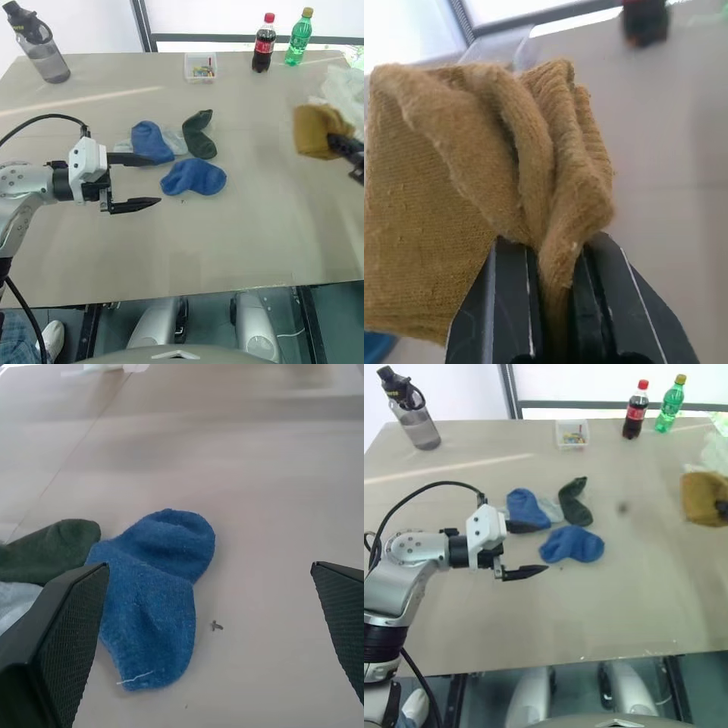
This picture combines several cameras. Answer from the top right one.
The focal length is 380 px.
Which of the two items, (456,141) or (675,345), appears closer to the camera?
(675,345)

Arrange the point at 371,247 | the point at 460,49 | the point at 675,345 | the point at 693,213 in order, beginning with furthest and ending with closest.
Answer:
the point at 460,49 > the point at 693,213 > the point at 371,247 > the point at 675,345

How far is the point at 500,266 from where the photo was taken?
0.067m

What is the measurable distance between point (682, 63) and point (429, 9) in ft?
2.131

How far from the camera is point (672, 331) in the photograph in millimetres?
62

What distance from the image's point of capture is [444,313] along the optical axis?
96mm

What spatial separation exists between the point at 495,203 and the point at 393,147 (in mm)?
45

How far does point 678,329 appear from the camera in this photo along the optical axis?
0.063m

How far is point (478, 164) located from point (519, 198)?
0.48 inches

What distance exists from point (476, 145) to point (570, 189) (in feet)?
0.083

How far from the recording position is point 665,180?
32.8 cm

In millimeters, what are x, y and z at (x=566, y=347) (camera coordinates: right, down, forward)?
(4, 29, 65)

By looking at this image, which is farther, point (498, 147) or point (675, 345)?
point (498, 147)

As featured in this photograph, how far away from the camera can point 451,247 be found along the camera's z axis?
100mm

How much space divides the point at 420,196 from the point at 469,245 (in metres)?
0.021

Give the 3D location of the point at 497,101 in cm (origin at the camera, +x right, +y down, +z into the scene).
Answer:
(-1.1, -1.8, 8.5)

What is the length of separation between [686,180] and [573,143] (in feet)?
0.872

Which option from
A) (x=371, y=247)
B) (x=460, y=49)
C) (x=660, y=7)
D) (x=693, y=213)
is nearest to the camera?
(x=371, y=247)

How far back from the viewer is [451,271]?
0.323 feet

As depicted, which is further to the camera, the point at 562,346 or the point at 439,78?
the point at 439,78

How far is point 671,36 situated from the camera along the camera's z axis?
512mm

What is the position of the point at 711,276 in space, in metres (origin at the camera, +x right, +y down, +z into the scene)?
(0.107, 0.062, 0.254)

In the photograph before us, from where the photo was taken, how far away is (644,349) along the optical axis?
0.191ft
